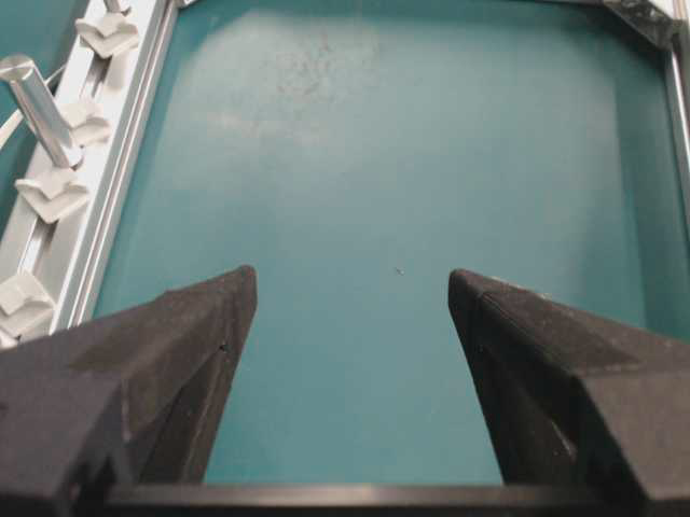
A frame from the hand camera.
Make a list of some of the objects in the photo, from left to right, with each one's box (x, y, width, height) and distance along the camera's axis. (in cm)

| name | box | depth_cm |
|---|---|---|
| white plastic clip | [0, 271, 55, 67] | 23.7 |
| silver metal rod | [0, 55, 82, 113] | 22.1 |
| white plastic clip | [15, 168, 74, 56] | 25.3 |
| white plastic clip | [60, 97, 51, 49] | 26.8 |
| white plastic clip | [75, 12, 64, 47] | 29.0 |

